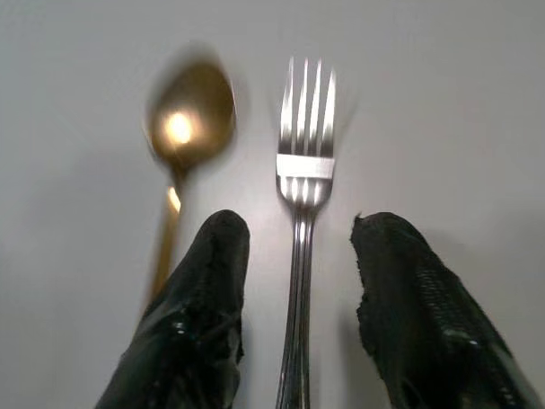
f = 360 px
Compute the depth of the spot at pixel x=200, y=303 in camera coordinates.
6.8 cm.

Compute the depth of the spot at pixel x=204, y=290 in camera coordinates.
7.0 cm.

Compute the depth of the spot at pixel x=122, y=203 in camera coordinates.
14.1 cm.

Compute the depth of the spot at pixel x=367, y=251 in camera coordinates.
8.8 cm.

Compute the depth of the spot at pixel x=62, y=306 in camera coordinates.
12.7 cm.

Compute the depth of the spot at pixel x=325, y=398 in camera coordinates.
11.3 cm.

